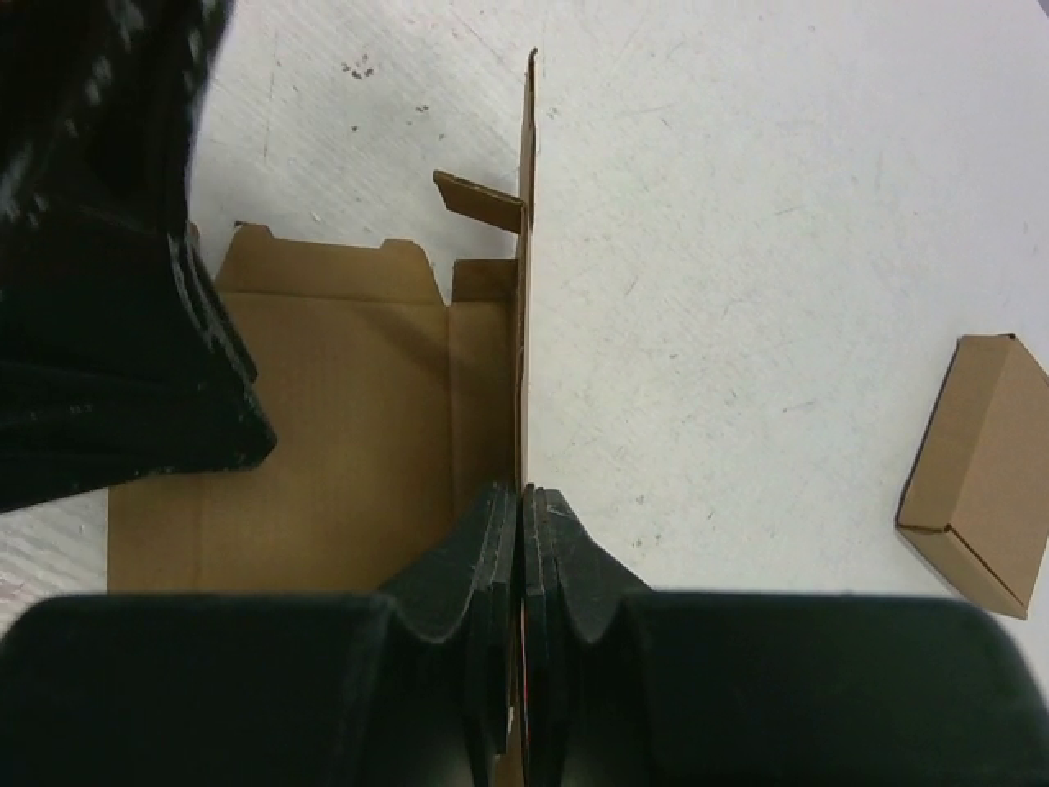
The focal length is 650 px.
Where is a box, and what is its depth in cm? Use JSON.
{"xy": [974, 512], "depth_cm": 32.3}
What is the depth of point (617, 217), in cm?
27.8
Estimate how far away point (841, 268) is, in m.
0.339
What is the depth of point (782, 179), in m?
0.326
